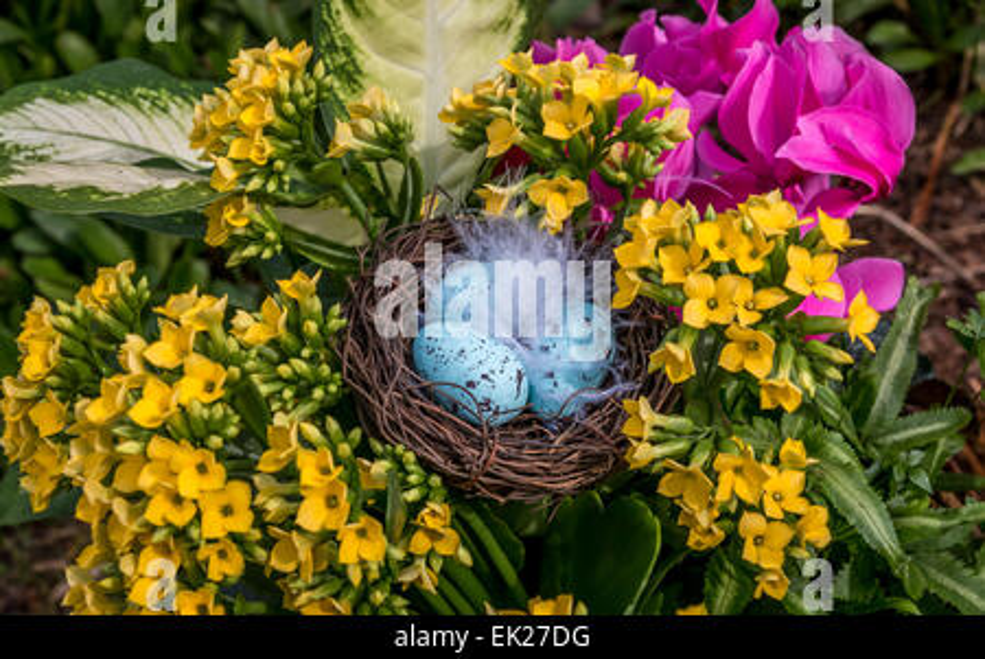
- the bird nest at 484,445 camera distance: 48 centimetres
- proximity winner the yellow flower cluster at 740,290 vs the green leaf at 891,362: the yellow flower cluster
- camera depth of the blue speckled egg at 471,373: 49 centimetres
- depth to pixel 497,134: 48 centimetres
